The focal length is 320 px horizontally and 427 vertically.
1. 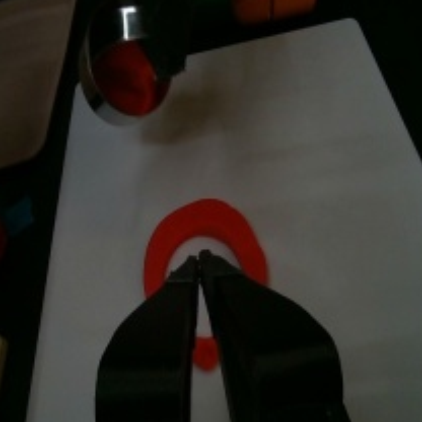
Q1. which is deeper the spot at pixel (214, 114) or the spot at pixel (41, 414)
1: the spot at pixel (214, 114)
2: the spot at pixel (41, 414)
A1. 1

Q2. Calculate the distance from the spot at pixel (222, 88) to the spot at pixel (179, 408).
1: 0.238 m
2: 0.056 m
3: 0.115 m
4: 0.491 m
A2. 1

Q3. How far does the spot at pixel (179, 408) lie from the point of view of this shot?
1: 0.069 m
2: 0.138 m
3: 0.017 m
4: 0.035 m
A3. 1

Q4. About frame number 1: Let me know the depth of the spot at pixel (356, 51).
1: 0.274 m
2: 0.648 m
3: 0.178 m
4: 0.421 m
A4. 1

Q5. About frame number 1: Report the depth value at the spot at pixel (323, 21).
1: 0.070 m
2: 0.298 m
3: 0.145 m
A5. 2

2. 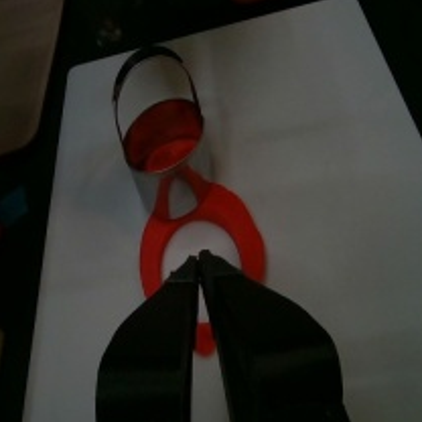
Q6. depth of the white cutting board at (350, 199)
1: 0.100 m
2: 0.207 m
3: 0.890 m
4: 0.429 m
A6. 2

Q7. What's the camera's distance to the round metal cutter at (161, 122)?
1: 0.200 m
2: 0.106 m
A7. 1

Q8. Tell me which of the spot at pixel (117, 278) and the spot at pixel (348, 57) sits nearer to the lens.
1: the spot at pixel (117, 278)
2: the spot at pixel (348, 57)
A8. 1

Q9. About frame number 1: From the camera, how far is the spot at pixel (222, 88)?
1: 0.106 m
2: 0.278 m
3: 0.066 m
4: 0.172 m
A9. 2

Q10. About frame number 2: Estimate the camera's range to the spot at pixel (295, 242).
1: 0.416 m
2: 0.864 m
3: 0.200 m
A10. 3

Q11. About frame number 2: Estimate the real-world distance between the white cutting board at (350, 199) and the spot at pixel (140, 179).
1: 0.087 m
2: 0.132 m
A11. 2

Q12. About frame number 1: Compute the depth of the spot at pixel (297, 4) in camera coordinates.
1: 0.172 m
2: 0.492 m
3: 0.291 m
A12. 3

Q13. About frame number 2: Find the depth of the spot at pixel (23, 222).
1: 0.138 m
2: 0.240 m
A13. 2

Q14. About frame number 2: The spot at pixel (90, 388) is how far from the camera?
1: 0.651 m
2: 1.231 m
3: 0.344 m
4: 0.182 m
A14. 4

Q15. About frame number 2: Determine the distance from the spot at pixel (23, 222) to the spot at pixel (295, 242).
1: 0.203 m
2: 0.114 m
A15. 1

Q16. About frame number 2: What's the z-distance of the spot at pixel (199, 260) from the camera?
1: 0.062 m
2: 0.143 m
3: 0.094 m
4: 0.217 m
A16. 2

